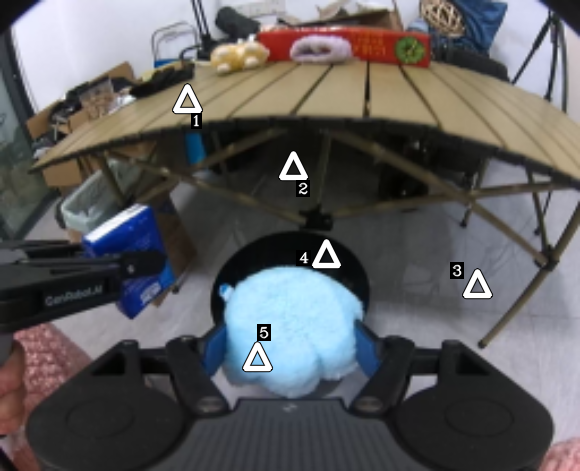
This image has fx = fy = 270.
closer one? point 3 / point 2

Point 3.

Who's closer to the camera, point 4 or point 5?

Point 5.

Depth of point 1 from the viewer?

Roughly 0.310m.

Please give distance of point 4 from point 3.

Roughly 0.510m.

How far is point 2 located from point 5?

Roughly 1.071m.

